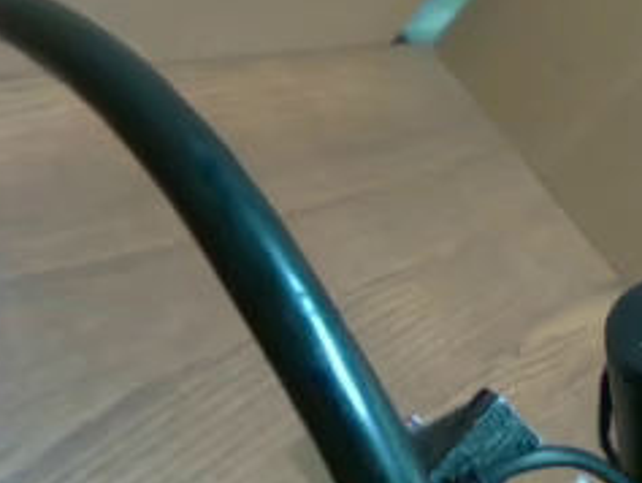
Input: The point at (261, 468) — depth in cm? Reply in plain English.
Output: About 60.3 centimeters.
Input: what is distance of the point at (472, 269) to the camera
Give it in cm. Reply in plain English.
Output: Estimated at 86.3 centimeters.
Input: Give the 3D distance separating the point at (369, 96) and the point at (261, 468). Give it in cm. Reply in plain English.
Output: Just about 47.8 centimeters.
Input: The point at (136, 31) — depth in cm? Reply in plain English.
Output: I'd estimate 75.6 centimeters.
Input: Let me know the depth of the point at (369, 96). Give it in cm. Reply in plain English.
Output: 96.0 centimeters from the camera.
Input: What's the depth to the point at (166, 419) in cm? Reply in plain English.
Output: Close to 59.3 centimeters.
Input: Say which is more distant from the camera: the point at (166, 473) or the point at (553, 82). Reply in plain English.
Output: The point at (553, 82), it's more distant.
